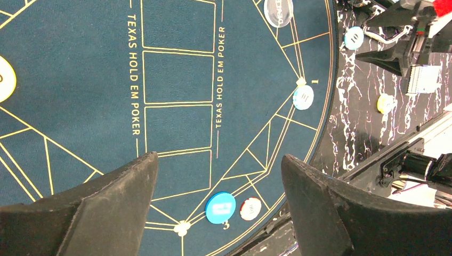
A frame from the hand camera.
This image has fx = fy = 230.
Question: How far forward, along the gripper's axis, is the blue button disc seen at (220, 207) from the tips of the jaws? Use millimeters. Leave out the unit.
Answer: 50

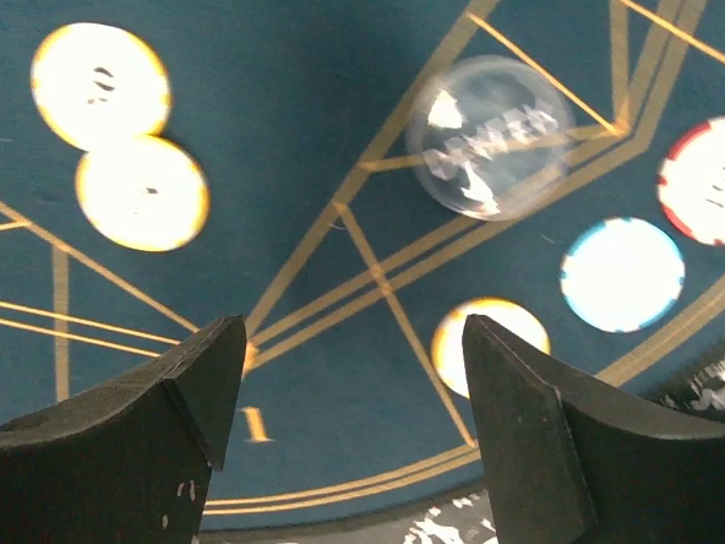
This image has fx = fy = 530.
Question: How far forward, along the gripper's axis, is the yellow chip seen at (101, 90) from the tips of the jaws? Use millimeters. Leave out the unit.
Answer: 70

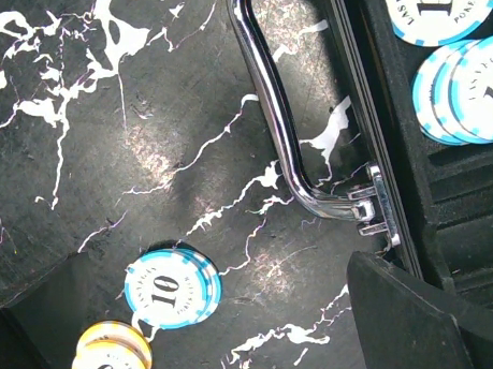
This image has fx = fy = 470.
Question: How far forward, along the gripper's axis, is the yellow chip seen at (107, 367) from the tips of the jaws? Use millimeters. Leave out the unit.
Answer: 6

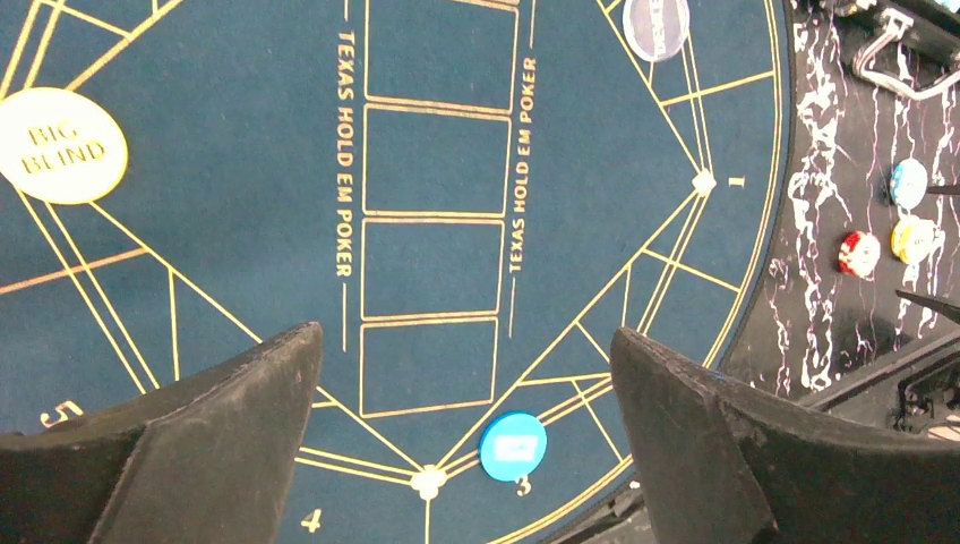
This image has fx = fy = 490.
Question: How far forward, along the gripper's axis, is the round yellow plastic button disc seen at (65, 153) from the tips of the jaws? Use millimeters. Leave out the unit.
Answer: 103

